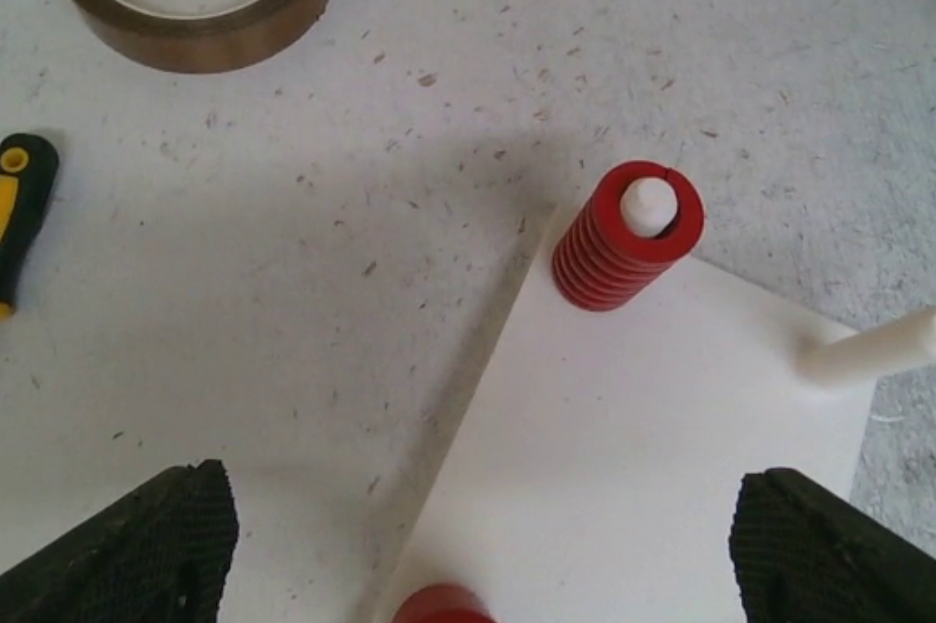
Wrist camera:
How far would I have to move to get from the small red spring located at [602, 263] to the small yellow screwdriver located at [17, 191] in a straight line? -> 7.2 inches.
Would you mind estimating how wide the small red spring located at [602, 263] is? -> 1.1 inches.
